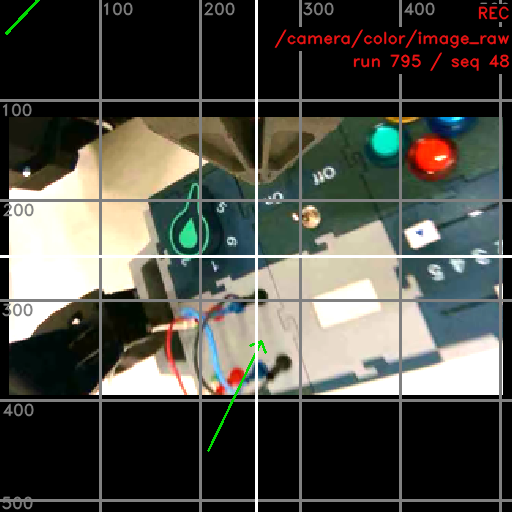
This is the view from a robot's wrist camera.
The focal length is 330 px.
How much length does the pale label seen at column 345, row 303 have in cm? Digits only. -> 4.8
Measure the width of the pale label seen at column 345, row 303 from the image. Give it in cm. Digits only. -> 2.6
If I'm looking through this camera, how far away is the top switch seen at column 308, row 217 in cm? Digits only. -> 26.5
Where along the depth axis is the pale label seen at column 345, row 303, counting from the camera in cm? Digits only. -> 25.3
